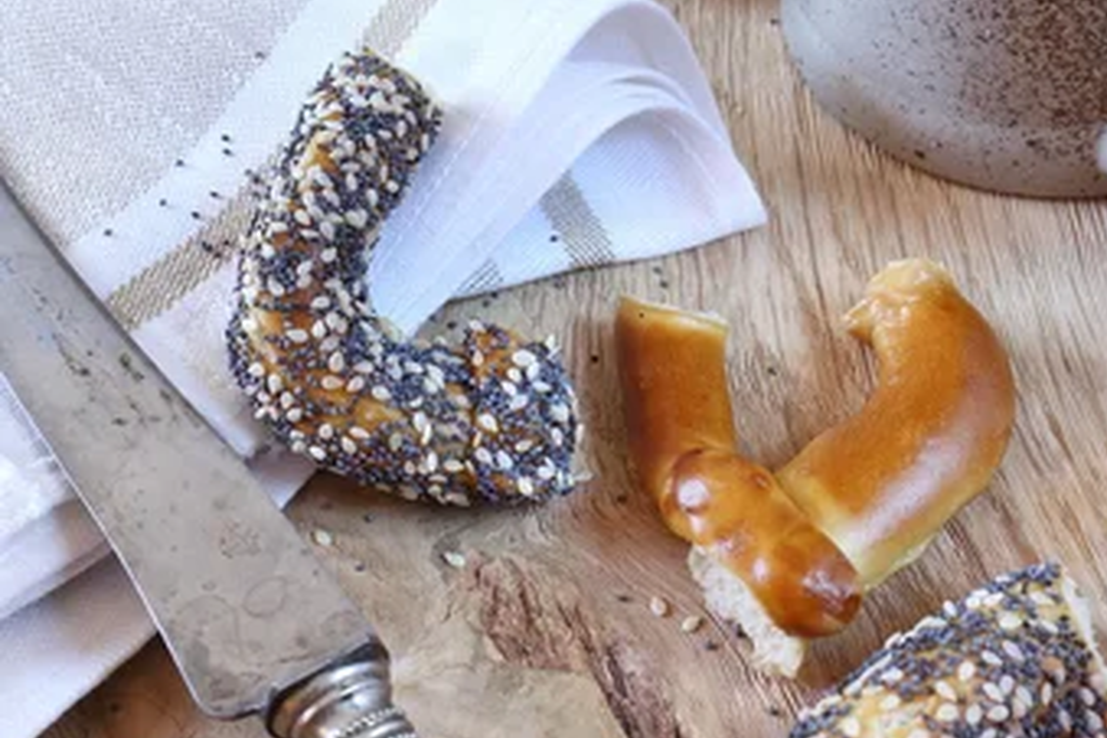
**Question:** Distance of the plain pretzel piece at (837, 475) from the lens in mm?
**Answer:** 500

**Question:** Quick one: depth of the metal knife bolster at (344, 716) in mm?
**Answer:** 450

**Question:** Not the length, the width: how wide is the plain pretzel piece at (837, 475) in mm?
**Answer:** 58

